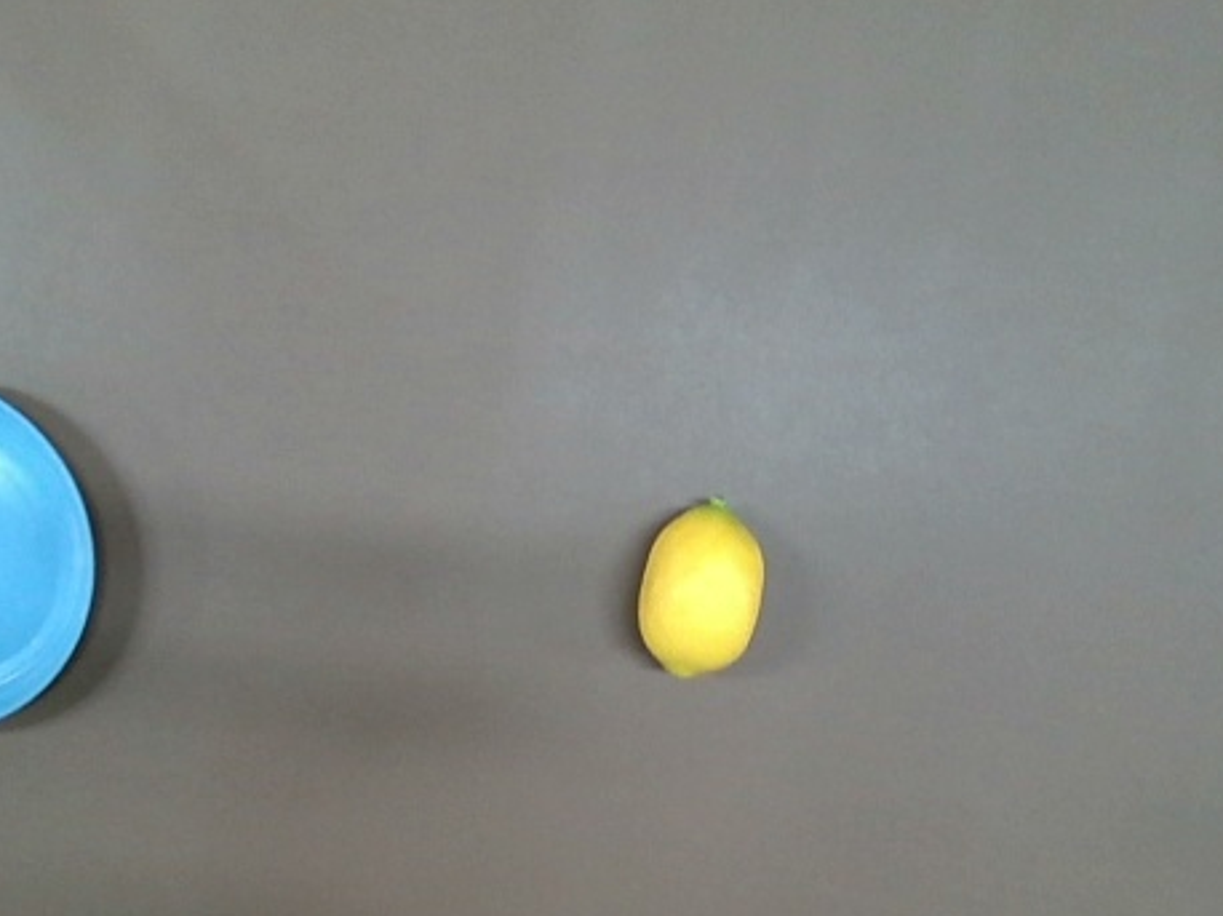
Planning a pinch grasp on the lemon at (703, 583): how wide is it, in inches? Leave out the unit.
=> 2.4
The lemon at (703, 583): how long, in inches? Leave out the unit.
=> 3.4
